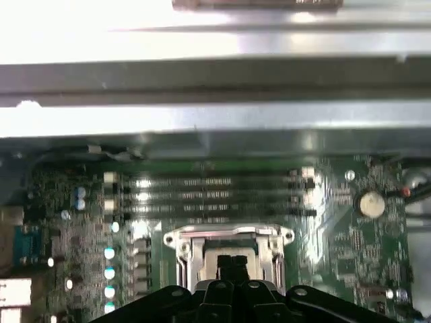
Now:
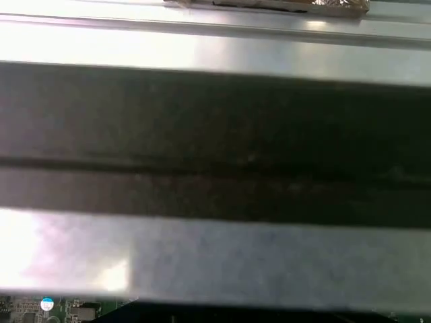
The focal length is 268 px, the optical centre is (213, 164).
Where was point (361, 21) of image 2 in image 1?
[338, 11]
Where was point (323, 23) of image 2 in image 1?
[305, 15]
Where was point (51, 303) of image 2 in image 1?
[110, 250]
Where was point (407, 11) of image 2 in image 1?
[374, 0]
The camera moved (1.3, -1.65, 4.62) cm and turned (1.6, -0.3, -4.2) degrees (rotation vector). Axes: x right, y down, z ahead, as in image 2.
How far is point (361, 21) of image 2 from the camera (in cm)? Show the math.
In image 1: (338, 11)
Lens distortion: small
Without the rotation = (338, 11) rotated by (-1.6, 0.3, 4.2) degrees = (348, 30)
Parallax in x = 348 - 361 = -13 px
Pixels from centre = 348 - 213 = 135 px
Depth = (focal length * move right - pixels from centre * move ahead) / parallax = (268 * 1.3 - 135 * 4.62) / (-13) = (348.4 - 623.7) / (-13) = -275.3 / (-13) = 21.2 cm
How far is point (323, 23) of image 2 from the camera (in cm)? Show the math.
In image 1: (305, 15)
Lens distortion: small
Without the rotation = (305, 15) rotated by (-1.6, 0.3, 4.2) degrees = (315, 31)
Parallax in x = 315 - 323 = -8 px, too small to triangulate
Estimated depth: about 20.7 cm
